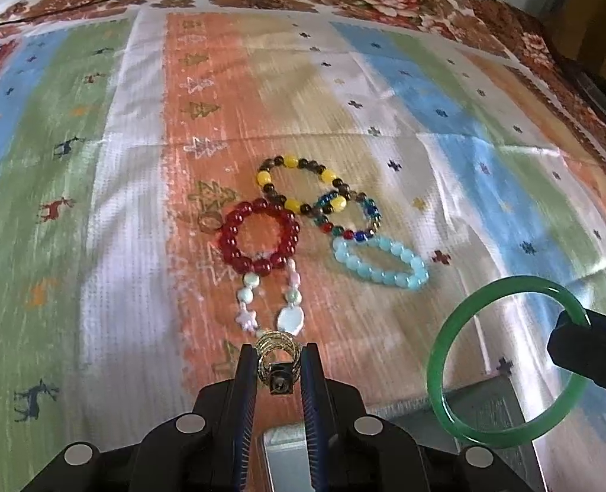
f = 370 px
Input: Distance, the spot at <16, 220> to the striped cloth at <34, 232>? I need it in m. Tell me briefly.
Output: Going straight from the spot at <16, 220> to the striped cloth at <34, 232> covers 0.028 m.
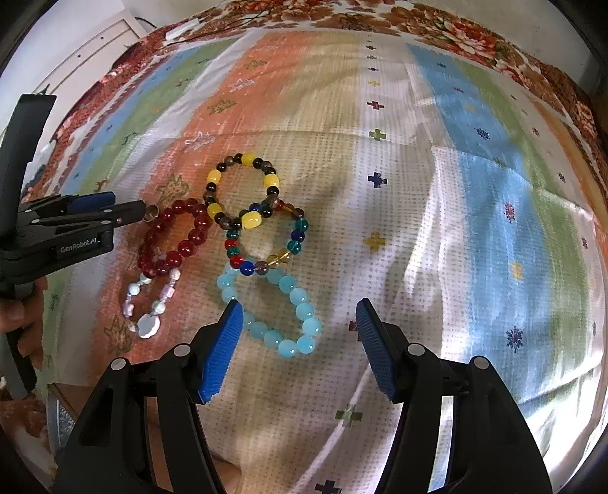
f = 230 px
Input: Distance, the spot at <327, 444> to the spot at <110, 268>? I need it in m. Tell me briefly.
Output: Going straight from the spot at <327, 444> to the spot at <110, 268> covers 0.234 m.
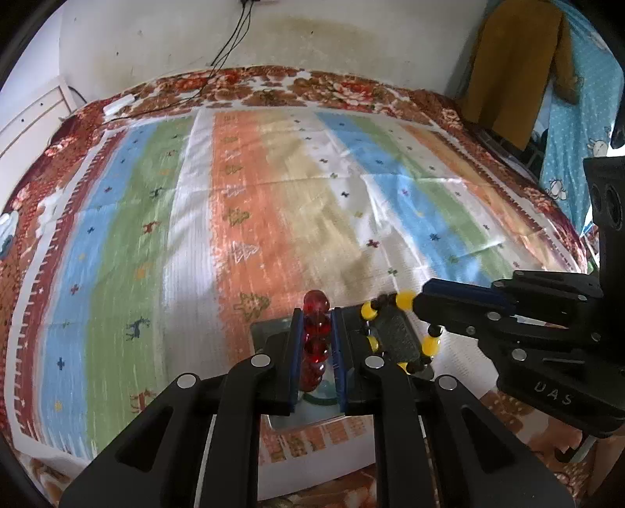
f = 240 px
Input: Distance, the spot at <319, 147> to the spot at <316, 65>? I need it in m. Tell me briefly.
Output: Going straight from the spot at <319, 147> to the spot at <316, 65> covers 0.683 m.
